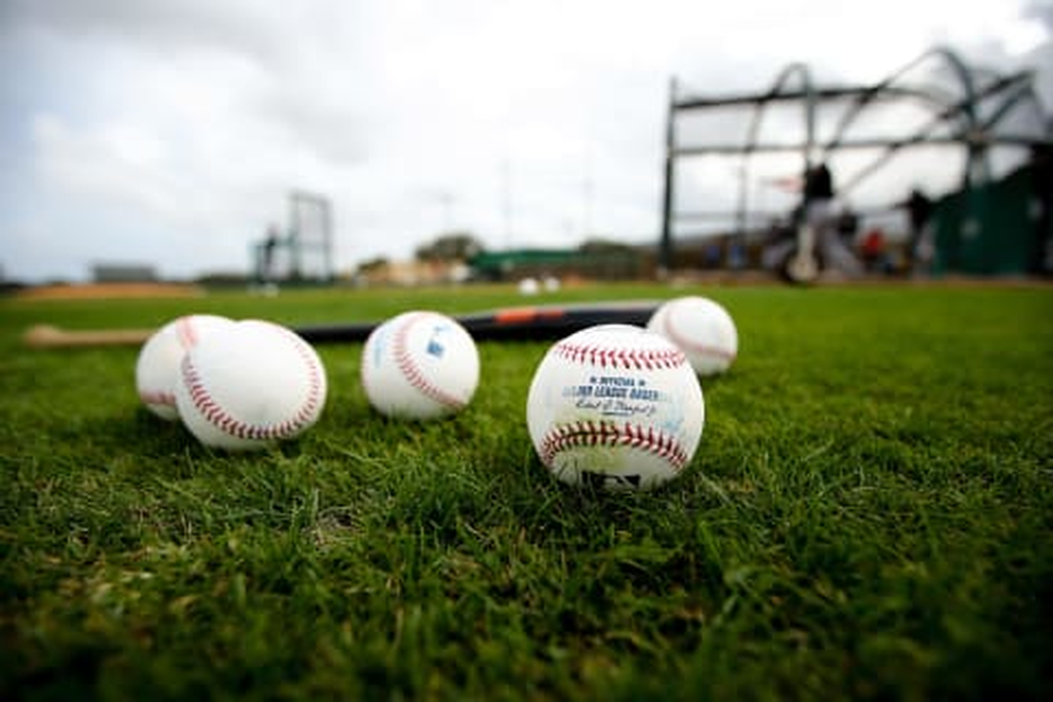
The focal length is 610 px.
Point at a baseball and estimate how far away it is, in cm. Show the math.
Position in the image: (615, 409)
Opposite edges: (527, 398), (703, 420)
Apparent size = √((703 − 527)² + (420 − 398)²) = 177 px
Actual size ≈ 8.2 cm
Depth = focal length × actual size ÷ apparent size = 610 × 8.2 ÷ 177 = 28.3 cm
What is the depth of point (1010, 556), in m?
0.238
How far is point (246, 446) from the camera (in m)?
0.347
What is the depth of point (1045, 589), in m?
0.228
